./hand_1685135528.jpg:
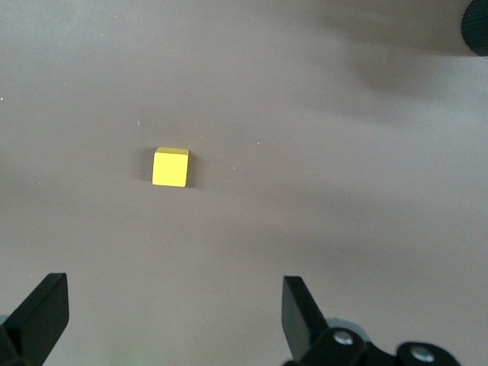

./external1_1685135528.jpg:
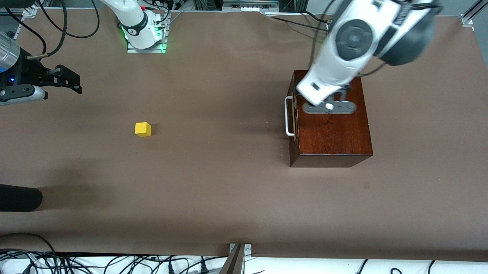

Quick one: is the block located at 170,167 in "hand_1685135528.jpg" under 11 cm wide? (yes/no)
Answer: Yes.
